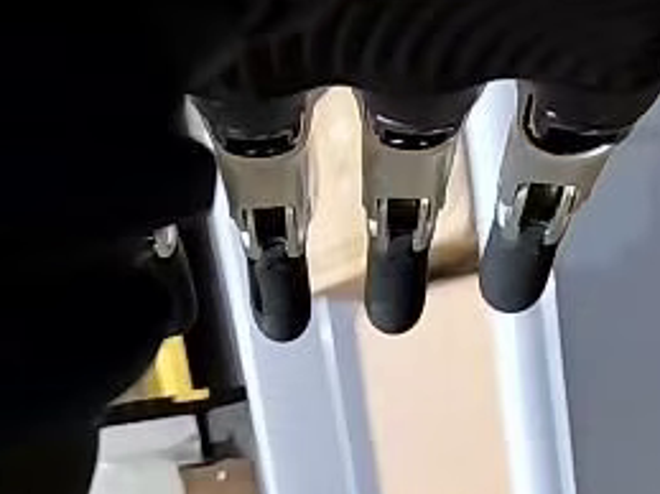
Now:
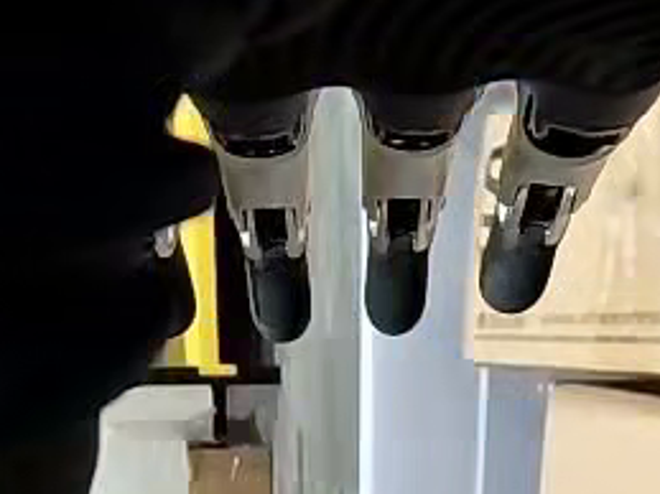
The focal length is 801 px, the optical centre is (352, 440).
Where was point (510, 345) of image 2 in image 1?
[323, 272]
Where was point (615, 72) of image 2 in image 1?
on the gripper
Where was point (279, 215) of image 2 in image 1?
on the gripper
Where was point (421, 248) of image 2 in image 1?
on the gripper
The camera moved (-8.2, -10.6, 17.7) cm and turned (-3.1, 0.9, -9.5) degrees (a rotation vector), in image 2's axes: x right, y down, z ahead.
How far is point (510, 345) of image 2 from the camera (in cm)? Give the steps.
In image 1: (323, 272)
Lens distortion: small
Without the rotation = (323, 272) rotated by (3.1, -0.9, 9.5) degrees = (342, 223)
Parallax in x = 342 - 510 = -168 px
Pixels from centre = 342 - 352 = -10 px
Depth = (focal length * move right - pixels from centre * move ahead) / parallax = (801 * (-8.2) - (-10) * 17.7) / (-168) = (-6568.2 - (-177)) / (-168) = -6391.2 / (-168) = 38.0 cm
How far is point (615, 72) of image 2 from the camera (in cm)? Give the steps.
In image 1: it moves with the camera, so can't triangulate
Depth by eye ~ 8.6 cm
